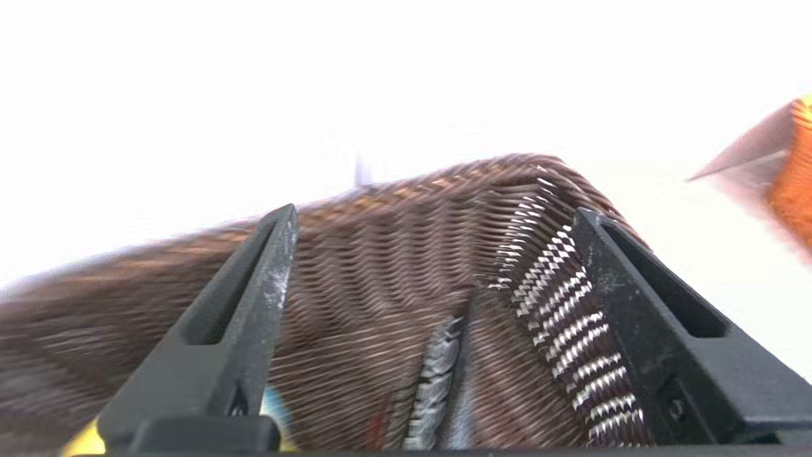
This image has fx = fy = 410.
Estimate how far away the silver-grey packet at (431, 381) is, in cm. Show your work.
Physical size ≈ 2.1 cm
Endpoints: (418, 378), (450, 386)
Size in the image = √((450 − 418)² + (386 − 378)²) = 33 px
Distance from the camera = focal length × physical size / size in the image = 410 × 2.1 / 33 = 26.1 cm
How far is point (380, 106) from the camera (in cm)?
18.0
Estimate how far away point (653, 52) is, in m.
0.22
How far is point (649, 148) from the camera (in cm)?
30.8
